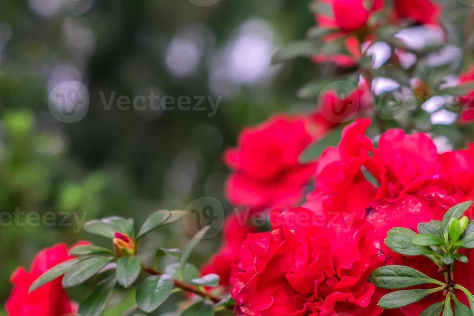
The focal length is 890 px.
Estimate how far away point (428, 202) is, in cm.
35.7
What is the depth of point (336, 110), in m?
0.50
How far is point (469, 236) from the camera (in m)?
0.33
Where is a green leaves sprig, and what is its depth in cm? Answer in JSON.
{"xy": [445, 257], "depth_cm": 32.9}
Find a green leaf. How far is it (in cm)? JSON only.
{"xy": [398, 277], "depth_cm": 33.3}
